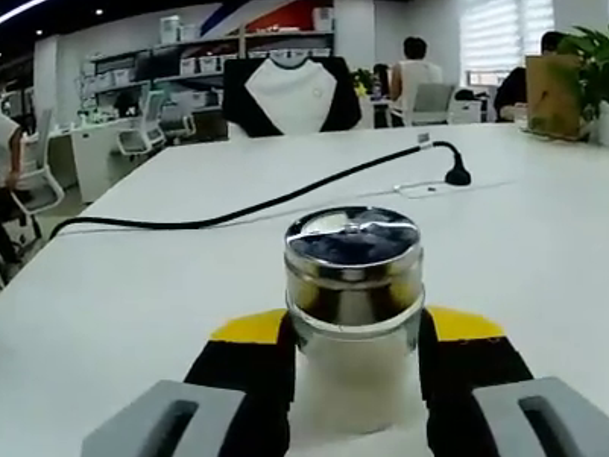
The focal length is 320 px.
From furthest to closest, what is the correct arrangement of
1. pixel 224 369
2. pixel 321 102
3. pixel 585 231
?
pixel 321 102 → pixel 585 231 → pixel 224 369

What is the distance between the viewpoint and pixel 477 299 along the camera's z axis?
0.183m

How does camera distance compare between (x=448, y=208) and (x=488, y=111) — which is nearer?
(x=448, y=208)

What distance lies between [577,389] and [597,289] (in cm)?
10.0

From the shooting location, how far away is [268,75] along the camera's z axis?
945mm

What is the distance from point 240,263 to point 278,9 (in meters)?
5.197

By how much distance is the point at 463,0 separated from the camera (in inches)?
116.34

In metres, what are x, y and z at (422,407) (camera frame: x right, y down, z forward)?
(0.048, 0.084, 0.122)

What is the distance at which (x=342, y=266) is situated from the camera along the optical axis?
83 millimetres

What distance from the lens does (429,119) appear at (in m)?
2.411

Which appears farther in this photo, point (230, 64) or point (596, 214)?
point (230, 64)

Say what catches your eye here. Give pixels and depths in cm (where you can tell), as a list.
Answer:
- smooth white table (594, 252): 19.1 cm
- round glass seasoning bottle (354, 312)

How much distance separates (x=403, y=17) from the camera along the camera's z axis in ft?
14.375

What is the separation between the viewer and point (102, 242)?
0.996 feet

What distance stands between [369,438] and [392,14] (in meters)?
5.759

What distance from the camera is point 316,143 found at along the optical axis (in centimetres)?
77.6

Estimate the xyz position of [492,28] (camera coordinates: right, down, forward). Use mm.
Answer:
(2102, -2240, 2626)

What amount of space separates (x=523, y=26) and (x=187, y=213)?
352.0 cm
